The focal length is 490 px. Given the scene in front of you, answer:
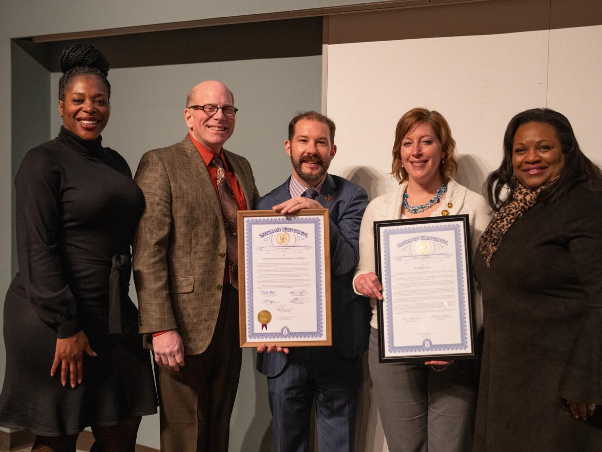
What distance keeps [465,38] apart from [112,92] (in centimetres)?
230

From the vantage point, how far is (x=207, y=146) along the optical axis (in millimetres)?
2138

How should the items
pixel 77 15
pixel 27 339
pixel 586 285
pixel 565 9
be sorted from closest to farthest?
pixel 586 285, pixel 27 339, pixel 565 9, pixel 77 15

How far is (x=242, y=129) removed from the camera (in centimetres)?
302

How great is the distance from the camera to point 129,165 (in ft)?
11.1

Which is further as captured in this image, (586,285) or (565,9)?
(565,9)

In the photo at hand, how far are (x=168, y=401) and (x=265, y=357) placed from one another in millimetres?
440

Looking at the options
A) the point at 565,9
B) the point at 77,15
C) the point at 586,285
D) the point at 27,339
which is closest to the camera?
the point at 586,285

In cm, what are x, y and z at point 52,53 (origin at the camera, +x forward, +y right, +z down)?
(339, -173, -119)

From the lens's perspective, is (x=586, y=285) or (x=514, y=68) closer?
(x=586, y=285)

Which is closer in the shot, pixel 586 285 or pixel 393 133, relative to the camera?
pixel 586 285

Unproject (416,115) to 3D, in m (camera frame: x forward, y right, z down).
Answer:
(1.99, 0.47, -0.45)

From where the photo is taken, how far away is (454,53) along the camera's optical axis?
2.43 metres

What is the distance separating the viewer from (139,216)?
196 centimetres

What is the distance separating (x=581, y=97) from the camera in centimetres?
225

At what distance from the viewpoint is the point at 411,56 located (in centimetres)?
250

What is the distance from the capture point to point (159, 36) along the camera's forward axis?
3177 millimetres

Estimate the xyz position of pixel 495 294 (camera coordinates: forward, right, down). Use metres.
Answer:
(1.71, 0.69, 0.24)

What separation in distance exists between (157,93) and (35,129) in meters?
0.89

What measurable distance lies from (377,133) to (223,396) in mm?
1507

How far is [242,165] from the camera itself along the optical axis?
2.33 meters

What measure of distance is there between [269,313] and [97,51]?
1.26 meters

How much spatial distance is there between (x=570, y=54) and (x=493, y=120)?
1.45 feet
